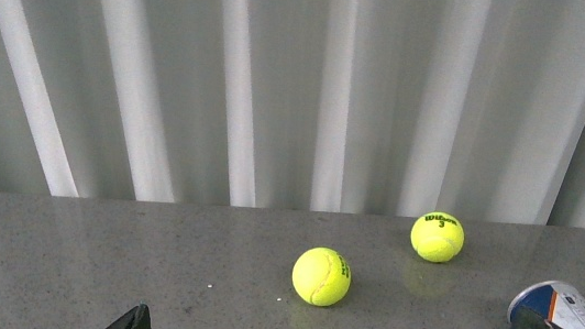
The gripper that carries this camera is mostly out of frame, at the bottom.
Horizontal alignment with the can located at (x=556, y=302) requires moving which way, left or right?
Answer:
Right
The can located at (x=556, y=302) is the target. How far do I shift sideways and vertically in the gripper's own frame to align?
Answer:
0.217m to the right, then 0.163m down
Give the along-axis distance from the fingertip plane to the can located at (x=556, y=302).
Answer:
0.207m
